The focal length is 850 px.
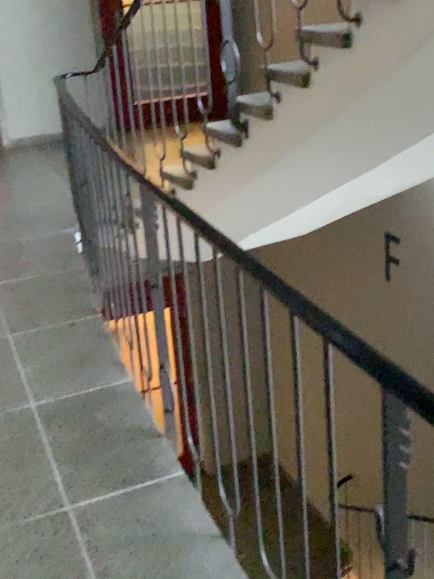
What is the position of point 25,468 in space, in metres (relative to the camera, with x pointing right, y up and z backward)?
(-0.62, -0.58, -2.84)

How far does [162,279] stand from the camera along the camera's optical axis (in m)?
2.53

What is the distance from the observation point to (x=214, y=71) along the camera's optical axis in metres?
3.51

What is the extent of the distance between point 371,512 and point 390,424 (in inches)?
6.2

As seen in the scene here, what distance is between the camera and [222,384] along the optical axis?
2.12 metres

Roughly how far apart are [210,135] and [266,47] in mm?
732

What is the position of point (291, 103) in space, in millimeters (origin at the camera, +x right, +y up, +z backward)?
(272, 686, -3096)

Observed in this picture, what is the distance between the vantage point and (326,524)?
148 cm

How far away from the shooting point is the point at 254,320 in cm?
183

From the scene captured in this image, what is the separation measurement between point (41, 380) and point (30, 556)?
1065mm

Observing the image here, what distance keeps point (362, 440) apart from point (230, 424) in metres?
0.75

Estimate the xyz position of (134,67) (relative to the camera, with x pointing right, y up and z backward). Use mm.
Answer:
(-414, 1108, -4207)

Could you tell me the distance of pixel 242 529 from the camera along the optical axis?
7.35ft

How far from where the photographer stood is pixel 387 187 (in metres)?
3.80

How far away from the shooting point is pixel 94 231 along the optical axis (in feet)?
12.5

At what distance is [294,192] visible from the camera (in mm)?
3656
